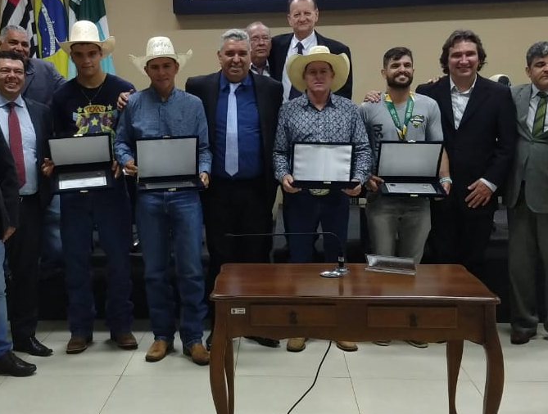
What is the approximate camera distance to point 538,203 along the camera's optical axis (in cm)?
402

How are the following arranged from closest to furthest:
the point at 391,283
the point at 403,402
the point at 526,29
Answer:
the point at 391,283 → the point at 403,402 → the point at 526,29

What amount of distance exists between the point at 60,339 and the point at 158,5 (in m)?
3.68

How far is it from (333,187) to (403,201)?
0.50 meters

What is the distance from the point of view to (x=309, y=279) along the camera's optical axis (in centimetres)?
253

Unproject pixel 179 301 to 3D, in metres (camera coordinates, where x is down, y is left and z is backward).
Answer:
(0.61, 0.61, -4.38)

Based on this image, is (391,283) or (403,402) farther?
(403,402)

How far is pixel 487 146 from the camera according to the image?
4.01 meters

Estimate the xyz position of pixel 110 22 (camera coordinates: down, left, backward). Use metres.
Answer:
(-1.82, 1.61, -6.62)

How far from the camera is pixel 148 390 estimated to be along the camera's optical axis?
3.38 meters

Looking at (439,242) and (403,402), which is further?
(439,242)

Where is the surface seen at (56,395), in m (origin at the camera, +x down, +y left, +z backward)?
(0.93, 1.08, -3.34)

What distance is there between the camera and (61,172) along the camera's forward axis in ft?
12.2

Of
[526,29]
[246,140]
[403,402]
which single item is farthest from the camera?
[526,29]

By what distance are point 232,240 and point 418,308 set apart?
1.92 metres

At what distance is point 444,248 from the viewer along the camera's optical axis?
414 cm

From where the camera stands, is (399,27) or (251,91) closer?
(251,91)

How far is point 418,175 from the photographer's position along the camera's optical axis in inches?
150

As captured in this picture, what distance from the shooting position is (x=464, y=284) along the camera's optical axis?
245 cm

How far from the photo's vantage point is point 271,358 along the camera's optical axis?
3.85 meters

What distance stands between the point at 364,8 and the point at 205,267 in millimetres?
3226

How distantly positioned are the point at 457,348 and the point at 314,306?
0.83m

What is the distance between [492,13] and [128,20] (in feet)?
11.5
